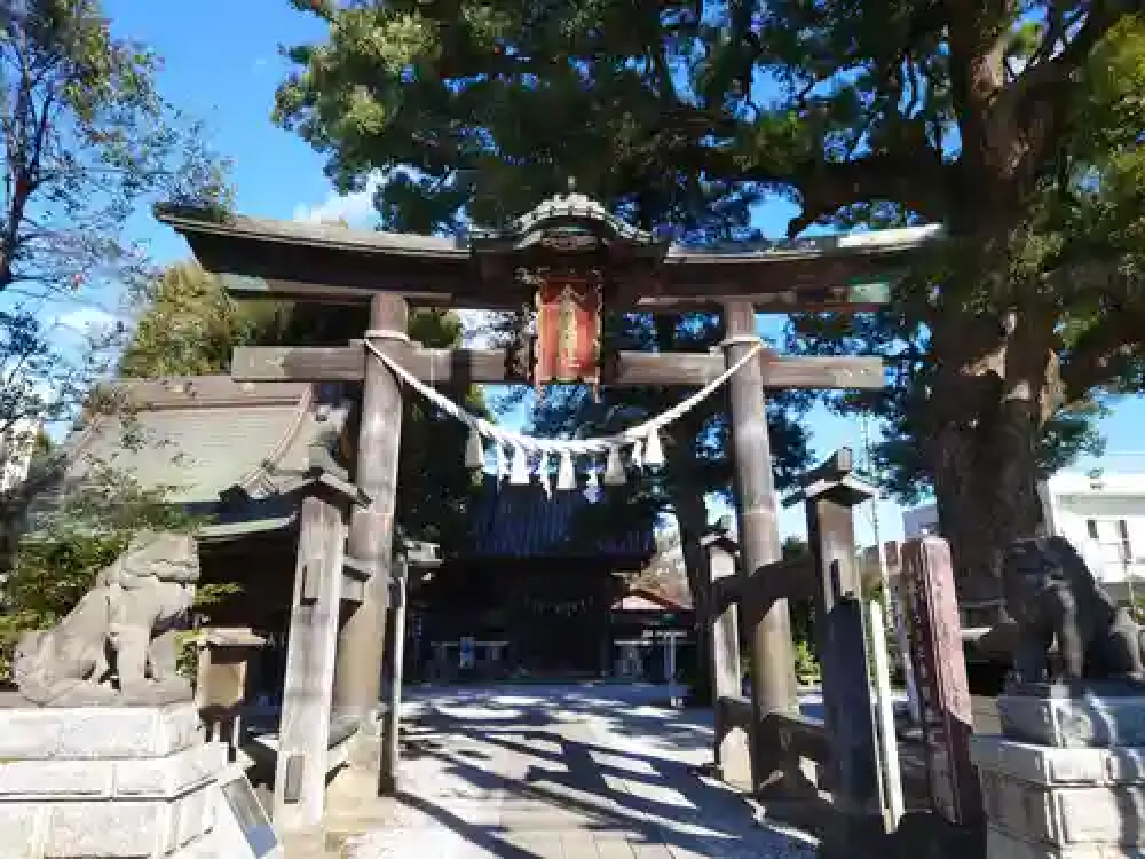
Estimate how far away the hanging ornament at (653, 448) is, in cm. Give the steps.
Endpoints: (654, 429), (654, 468)
Physical span ~ 39.4 cm
Apparent span = 468 - 429 = 39 px
Focal length ~ 730 px
Distance = focal length * physical span / apparent span = 730 * 39.4 / 39 = 737.5 cm
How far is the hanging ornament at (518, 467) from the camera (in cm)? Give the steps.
Endpoints: (519, 446), (518, 484)
Physical span ~ 38.1 cm
Apparent span = sqrt((519 - 518)**2 + (484 - 446)**2) = 38 px
Distance = focal length * physical span / apparent span = 730 * 38.1 / 38 = 731.9 cm
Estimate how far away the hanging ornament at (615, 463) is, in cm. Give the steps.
Endpoints: (615, 445), (615, 486)
Physical span ~ 40.4 cm
Apparent span = 486 - 445 = 41 px
Distance = focal length * physical span / apparent span = 730 * 40.4 / 41 = 719.3 cm
